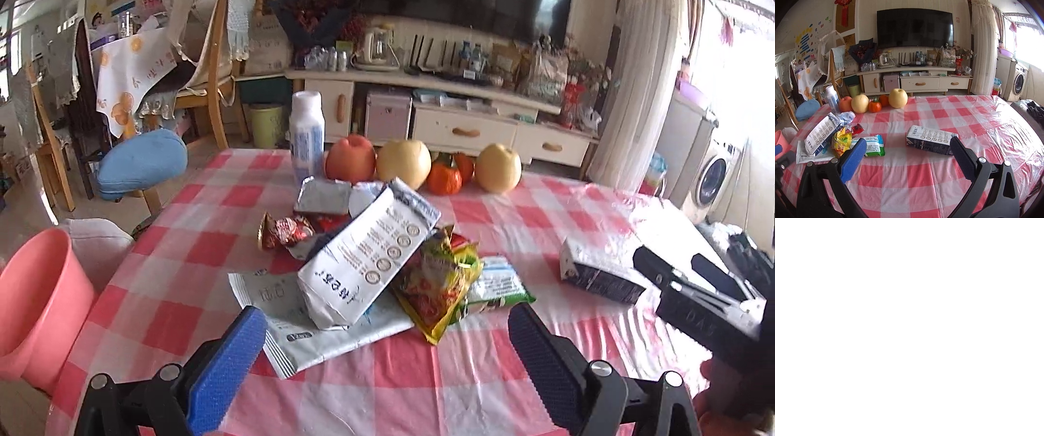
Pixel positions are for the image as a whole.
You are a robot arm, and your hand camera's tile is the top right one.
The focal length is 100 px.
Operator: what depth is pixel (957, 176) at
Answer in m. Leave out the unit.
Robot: 0.174
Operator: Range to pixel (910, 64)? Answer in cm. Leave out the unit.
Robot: 140.1
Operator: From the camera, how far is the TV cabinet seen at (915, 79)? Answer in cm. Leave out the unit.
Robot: 138.0
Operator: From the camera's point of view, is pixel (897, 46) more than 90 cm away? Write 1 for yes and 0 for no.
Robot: 1
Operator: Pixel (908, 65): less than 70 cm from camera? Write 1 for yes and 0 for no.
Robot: 0
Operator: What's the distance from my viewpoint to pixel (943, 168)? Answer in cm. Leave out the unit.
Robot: 19.8
